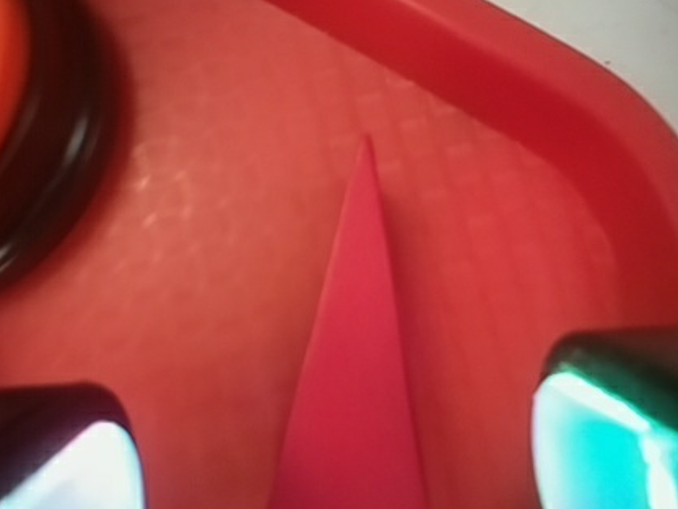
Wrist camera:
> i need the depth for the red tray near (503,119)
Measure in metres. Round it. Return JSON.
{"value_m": 0.12}
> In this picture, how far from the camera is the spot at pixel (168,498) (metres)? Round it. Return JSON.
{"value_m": 0.11}
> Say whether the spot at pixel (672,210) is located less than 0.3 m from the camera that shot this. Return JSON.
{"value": true}
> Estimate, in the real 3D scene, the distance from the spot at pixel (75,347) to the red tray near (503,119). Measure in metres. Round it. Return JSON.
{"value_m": 0.10}
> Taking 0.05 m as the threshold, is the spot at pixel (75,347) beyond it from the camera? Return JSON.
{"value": true}
